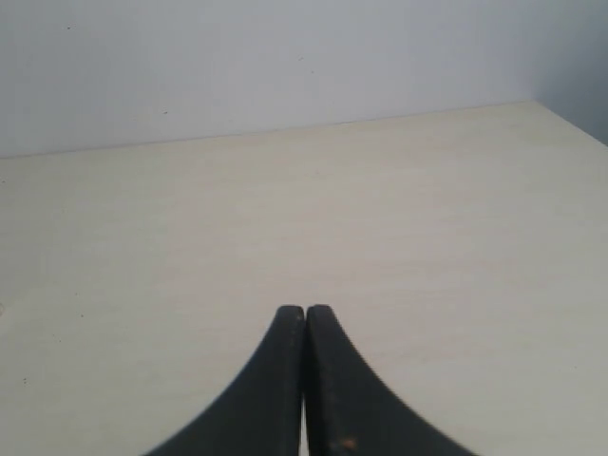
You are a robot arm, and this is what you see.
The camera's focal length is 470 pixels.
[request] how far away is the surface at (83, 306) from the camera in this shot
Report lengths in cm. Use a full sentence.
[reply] From where the picture was taken, the surface at (83, 306) is about 39.6 cm away.
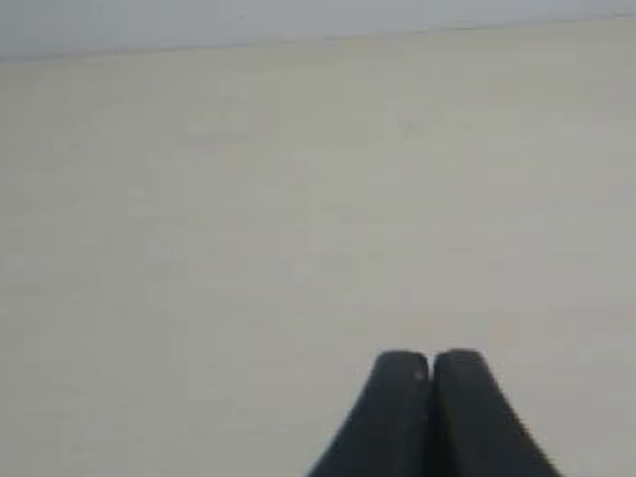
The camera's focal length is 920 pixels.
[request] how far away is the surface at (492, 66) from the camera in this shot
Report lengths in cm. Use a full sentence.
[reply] From where the picture was taken, the surface at (492, 66) is about 62.7 cm away.
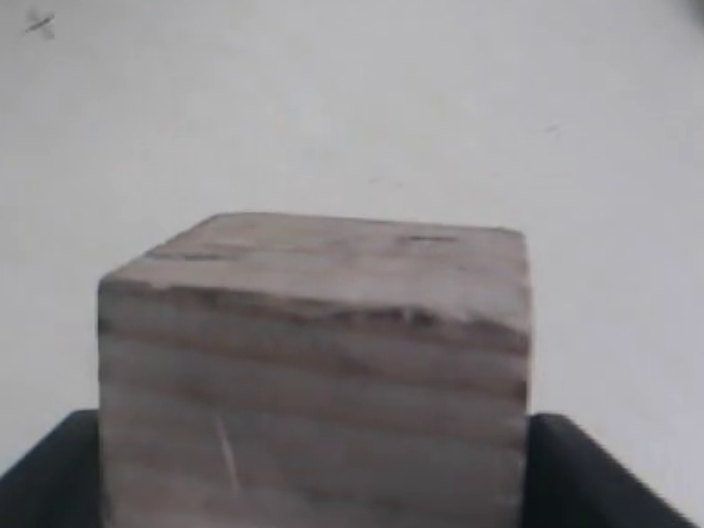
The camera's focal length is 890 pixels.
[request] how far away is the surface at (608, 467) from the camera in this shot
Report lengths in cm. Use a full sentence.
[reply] From where the picture was taken, the surface at (608, 467) is about 10.3 cm away.
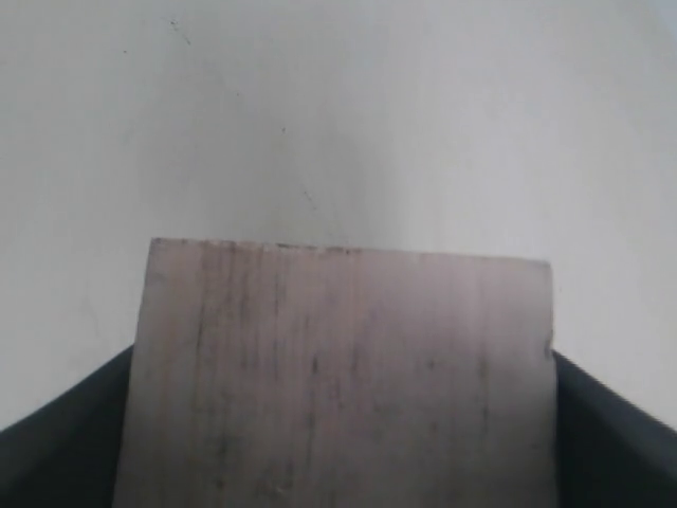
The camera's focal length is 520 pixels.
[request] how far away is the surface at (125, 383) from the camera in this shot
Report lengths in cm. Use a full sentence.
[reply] From where the picture was taken, the surface at (125, 383) is about 9.5 cm away.
